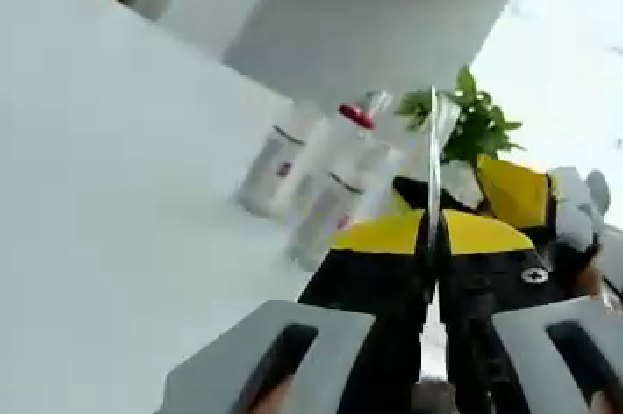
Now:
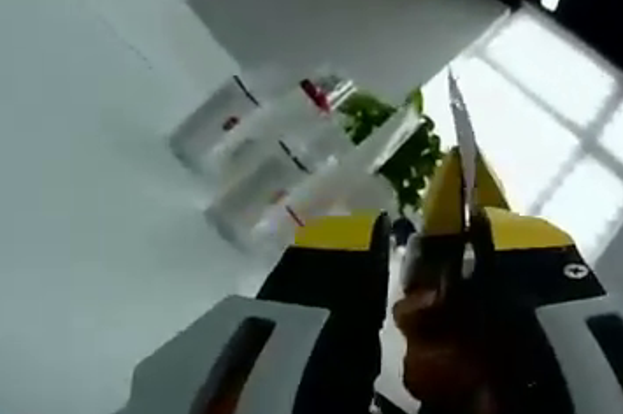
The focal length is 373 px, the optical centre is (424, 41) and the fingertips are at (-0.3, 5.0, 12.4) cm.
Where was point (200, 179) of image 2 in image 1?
[275, 222]
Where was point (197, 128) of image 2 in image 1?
[257, 180]
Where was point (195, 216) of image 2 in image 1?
[274, 259]
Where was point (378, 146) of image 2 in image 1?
[423, 147]
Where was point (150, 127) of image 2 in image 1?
[209, 189]
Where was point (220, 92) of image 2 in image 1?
[268, 143]
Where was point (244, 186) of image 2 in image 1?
[311, 219]
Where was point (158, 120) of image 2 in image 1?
[215, 180]
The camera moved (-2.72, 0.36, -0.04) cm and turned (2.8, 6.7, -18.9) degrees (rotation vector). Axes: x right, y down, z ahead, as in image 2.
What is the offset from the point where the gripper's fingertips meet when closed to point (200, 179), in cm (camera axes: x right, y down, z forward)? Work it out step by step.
In image 1: (275, 222)
Lens distortion: too large to triangulate
Estimated depth ≈ 25.9 cm
Right of the camera ≈ -19.0 cm
Down from the camera ≈ 11.8 cm
Offset = (right, down, depth) - fingertips = (-19.0, 11.8, 25.9) - (-0.3, 5.0, 12.4) = (-18.7, 6.8, 13.5) cm
Is that point where the fingertips would close? no
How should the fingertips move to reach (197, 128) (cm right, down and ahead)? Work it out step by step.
In image 1: (257, 180)
Lens distortion: too large to triangulate
Estimated depth ≈ 26.8 cm
Right of the camera ≈ -19.4 cm
Down from the camera ≈ 7.5 cm
Offset = (right, down, depth) - fingertips = (-19.4, 7.5, 26.8) - (-0.3, 5.0, 12.4) = (-19.1, 2.5, 14.4) cm
Is that point where the fingertips would close? no
